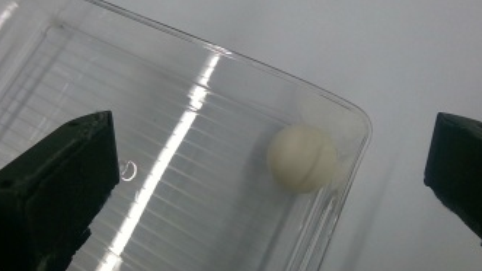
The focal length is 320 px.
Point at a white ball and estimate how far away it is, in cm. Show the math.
Position in the image: (302, 158)
Endpoints: (284, 128), (319, 187)
Apparent span = sqrt((319 - 284)**2 + (187 - 128)**2) = 69 px
Actual span ~ 3.8 cm
Depth = focal length * actual span / apparent span = 320 * 3.8 / 69 = 17.6 cm
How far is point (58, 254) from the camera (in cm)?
6.3
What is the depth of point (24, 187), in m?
0.06
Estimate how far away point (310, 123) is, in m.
0.22
